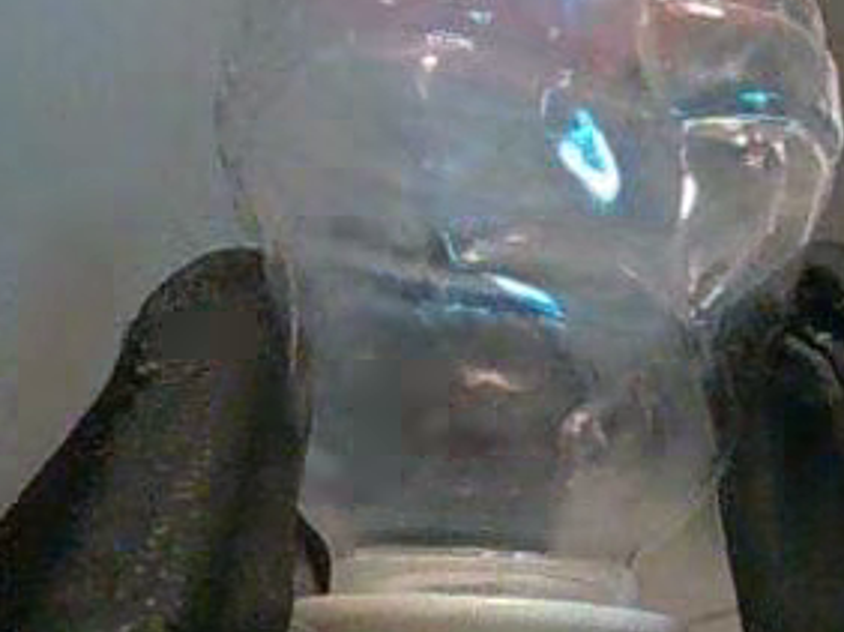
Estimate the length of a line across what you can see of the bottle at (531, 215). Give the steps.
Physical span ≈ 4.2 cm
Edge pixels: (252, 215), (815, 215)
Span in pixels = 815 − 252 = 563 px
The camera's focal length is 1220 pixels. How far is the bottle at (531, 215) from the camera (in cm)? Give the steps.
Depth = focal length × physical span ÷ span in pixels = 1220 × 4.2 ÷ 563 = 9.1 cm
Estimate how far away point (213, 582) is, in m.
0.062
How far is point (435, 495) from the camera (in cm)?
8.4
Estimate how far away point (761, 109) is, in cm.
9.0
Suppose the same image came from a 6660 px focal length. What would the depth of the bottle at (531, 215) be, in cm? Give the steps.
Depth = focal length × physical span ÷ span in pixels = 6660 × 4.2 ÷ 563 = 49.7 cm
